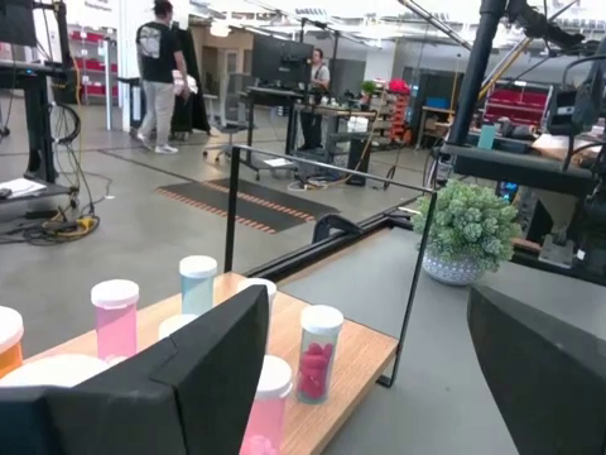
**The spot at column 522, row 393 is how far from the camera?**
0.08 metres

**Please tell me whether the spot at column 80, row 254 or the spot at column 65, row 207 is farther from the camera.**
The spot at column 65, row 207

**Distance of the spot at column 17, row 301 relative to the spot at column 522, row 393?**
2.06 metres

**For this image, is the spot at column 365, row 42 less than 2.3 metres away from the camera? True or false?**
False

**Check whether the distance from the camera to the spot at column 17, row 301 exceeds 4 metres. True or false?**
False

